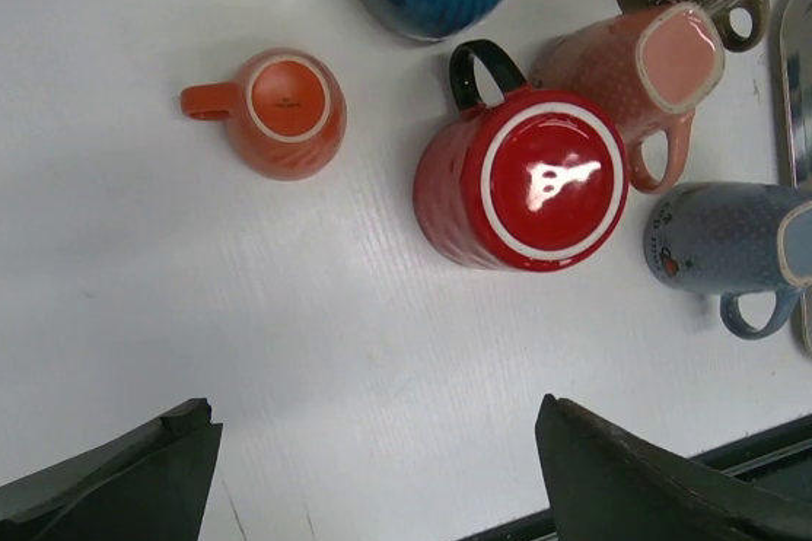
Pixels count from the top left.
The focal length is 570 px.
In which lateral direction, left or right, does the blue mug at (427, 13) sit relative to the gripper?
right
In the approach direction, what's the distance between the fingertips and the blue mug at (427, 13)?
about 20.8 centimeters
